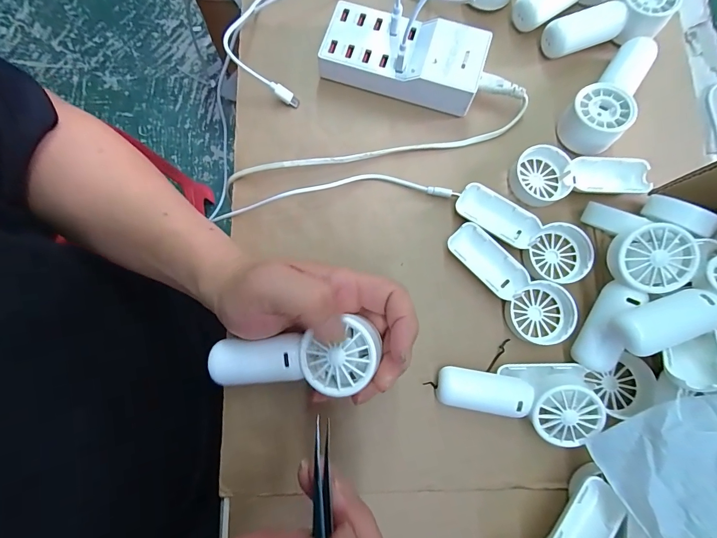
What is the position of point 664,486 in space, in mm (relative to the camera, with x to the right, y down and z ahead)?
(183, 130, 214)

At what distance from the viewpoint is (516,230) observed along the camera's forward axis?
297mm

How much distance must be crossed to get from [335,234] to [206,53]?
3.658 feet

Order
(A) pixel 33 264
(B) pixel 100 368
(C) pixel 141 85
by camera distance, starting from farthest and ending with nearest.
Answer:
(C) pixel 141 85 > (B) pixel 100 368 > (A) pixel 33 264

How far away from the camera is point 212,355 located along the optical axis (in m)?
0.23

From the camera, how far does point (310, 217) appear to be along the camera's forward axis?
0.30 meters

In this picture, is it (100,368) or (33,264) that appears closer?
(33,264)

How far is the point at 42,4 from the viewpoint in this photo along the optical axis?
111.8 cm

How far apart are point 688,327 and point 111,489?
0.48m

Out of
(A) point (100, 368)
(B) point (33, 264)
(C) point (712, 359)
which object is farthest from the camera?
(A) point (100, 368)

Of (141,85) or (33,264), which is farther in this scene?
(141,85)

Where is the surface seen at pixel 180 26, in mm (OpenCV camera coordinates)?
(-553, -754, 1120)

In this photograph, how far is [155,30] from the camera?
3.660ft

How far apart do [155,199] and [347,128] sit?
16.4 centimetres

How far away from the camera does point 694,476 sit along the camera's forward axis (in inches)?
8.35

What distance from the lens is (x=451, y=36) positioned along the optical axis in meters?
0.29

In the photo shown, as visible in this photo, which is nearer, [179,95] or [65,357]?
[65,357]

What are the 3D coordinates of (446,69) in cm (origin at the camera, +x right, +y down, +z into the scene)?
(7.1, -16.1, 29.0)

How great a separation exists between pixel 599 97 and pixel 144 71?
1255 mm

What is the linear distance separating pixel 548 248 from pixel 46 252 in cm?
43.0

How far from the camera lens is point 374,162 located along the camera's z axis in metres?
0.30

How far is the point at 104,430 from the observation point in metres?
0.35

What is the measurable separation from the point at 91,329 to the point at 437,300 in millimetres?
332
